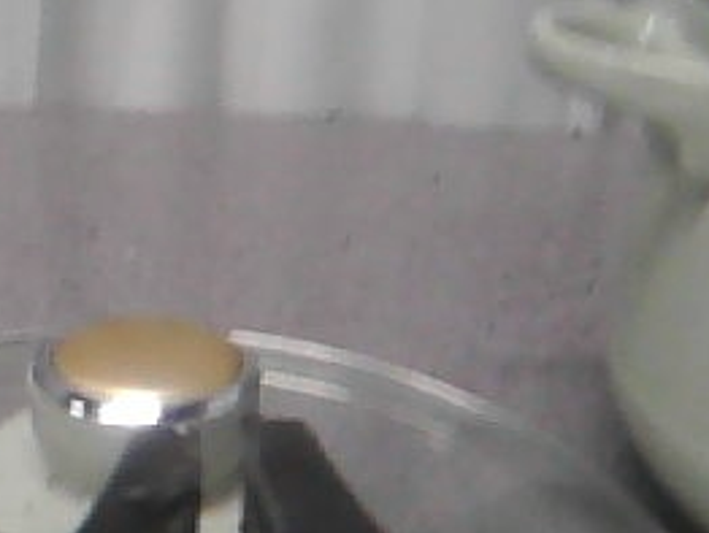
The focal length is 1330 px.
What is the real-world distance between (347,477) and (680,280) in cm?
10.3

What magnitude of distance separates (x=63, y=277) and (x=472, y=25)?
0.979ft

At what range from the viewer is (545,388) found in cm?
41.8

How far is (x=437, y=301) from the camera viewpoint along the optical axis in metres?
0.474

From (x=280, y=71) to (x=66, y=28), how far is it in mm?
113

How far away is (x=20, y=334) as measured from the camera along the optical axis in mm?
419

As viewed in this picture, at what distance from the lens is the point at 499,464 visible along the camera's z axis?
370mm

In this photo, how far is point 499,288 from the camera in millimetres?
493

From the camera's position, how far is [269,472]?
0.102 m

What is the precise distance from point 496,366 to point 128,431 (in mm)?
198

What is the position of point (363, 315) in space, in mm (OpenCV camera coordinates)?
(3, 17, 458)

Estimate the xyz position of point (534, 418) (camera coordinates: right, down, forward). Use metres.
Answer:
(0.052, 0.044, 0.398)

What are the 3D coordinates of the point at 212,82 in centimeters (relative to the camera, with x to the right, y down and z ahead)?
(-7.5, -9.7, 69.5)

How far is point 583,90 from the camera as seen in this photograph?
0.989 feet

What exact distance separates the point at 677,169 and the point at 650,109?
0.060ft

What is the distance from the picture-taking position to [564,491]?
1.183ft

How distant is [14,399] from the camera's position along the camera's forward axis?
37.9cm

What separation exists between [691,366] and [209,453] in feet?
0.368
